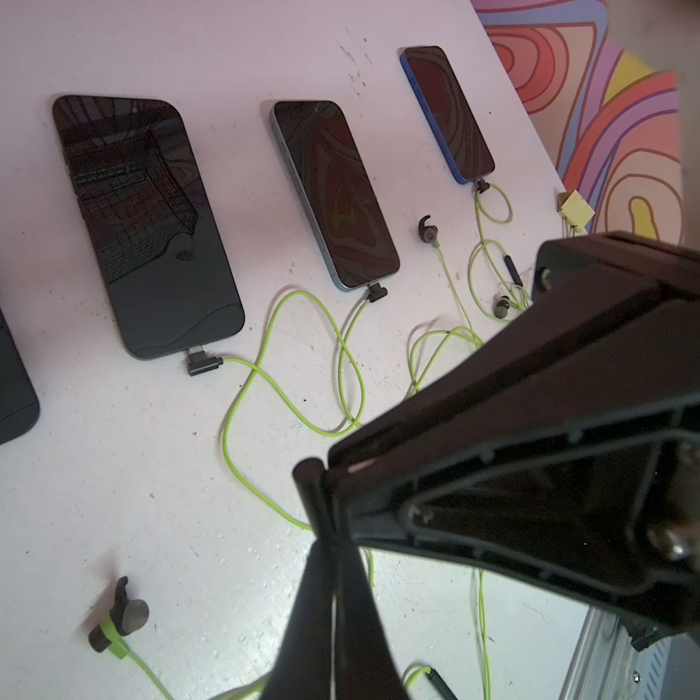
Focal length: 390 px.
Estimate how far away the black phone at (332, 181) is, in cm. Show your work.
Physical size ≈ 14.8 cm
Opposite edges: (301, 101), (371, 282)
Size in pixels = √((371 − 301)² + (282 − 101)²) = 194 px
Depth = focal length × physical size ÷ size in pixels = 390 × 14.8 ÷ 194 = 29.8 cm
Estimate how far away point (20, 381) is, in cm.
18.3
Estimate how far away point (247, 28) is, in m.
0.32
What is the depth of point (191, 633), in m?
0.20
